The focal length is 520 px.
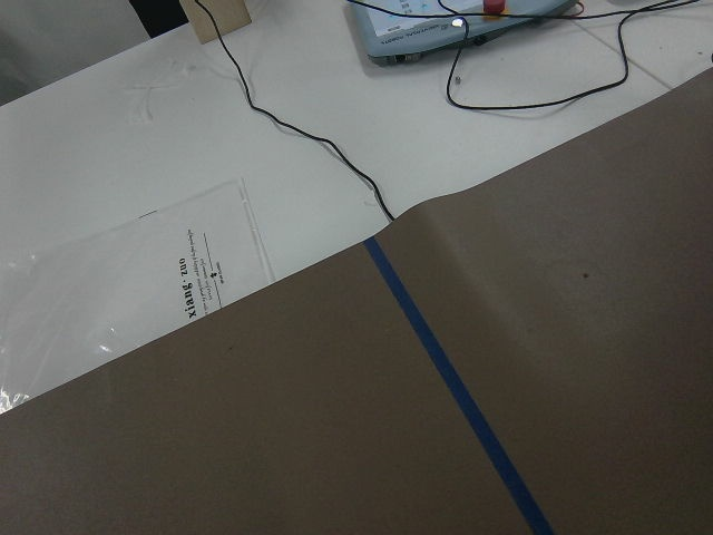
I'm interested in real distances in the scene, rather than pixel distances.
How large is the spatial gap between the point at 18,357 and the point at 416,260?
454 mm

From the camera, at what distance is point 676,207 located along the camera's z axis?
0.38 metres

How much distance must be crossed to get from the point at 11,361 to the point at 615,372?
586 mm

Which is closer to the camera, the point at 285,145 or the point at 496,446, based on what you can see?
the point at 496,446

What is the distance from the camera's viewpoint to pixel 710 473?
286 millimetres

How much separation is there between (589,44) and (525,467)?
576 millimetres

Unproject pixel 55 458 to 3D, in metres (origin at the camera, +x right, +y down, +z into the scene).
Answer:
(-0.219, 0.137, 0.375)

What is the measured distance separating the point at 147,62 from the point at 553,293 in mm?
779

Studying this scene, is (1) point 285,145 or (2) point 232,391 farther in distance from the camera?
(1) point 285,145

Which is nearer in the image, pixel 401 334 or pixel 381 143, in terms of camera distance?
pixel 401 334

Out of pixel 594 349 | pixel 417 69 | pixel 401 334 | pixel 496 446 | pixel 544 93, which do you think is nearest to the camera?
pixel 496 446

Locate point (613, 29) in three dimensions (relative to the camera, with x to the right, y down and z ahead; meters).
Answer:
(0.332, -0.312, 0.669)

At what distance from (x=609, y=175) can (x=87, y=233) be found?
0.59 m

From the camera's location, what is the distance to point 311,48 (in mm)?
782

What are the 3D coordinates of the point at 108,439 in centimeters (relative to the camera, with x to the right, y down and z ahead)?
(-18.0, 12.2, 37.4)

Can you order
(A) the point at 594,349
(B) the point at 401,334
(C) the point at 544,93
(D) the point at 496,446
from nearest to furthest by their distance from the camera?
(D) the point at 496,446, (A) the point at 594,349, (B) the point at 401,334, (C) the point at 544,93

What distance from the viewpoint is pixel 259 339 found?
395 millimetres

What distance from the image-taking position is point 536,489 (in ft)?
0.98

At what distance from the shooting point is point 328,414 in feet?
1.15

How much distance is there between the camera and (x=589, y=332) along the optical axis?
13.58 inches

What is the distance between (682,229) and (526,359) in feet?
0.51

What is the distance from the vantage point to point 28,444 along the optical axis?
385 mm

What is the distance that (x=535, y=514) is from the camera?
292mm
